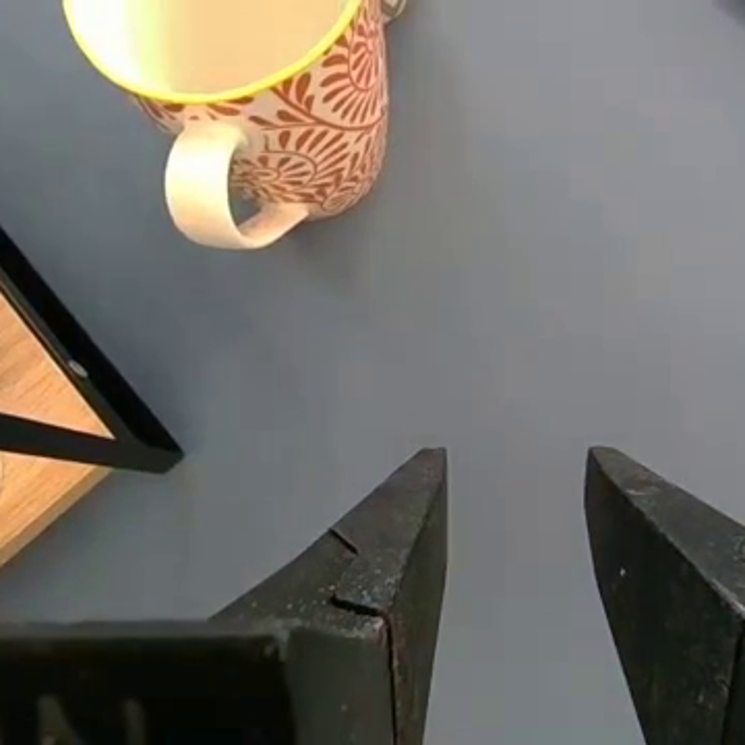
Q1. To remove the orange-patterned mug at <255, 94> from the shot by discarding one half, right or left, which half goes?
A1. Left

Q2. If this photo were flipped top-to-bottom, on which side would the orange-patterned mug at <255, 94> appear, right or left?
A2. Left

